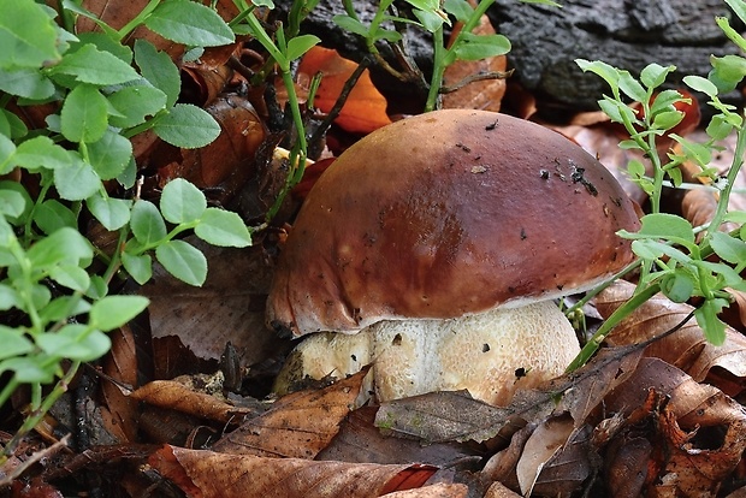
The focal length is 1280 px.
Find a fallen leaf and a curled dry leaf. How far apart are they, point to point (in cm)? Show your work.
Fallen leaf: pixel (386, 448), depth ≈ 38.0 cm
Curled dry leaf: pixel (296, 422), depth ≈ 38.2 cm
Offset in the image plane ≈ 2.8 cm
Depth offset = 38.2 - 38.0 = 0.2 cm
Distance = sqrt(offset in the image plane^2 + depth offset^2) = sqrt(2.8^2 + 0.2^2) = 2.8 cm
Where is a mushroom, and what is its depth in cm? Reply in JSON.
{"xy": [448, 258], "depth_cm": 36.8}
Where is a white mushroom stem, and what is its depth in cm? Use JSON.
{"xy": [448, 354], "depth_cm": 39.9}
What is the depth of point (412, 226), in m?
0.373
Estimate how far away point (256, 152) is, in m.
0.461
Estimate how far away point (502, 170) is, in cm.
37.6
